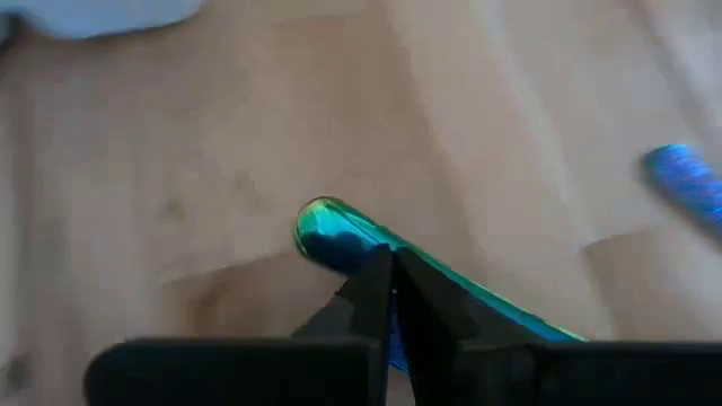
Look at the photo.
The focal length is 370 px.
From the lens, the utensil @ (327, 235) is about 4.1 inches away.
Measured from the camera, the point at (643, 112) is 5.4 inches away.
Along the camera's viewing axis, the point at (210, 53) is 4.6 inches out.
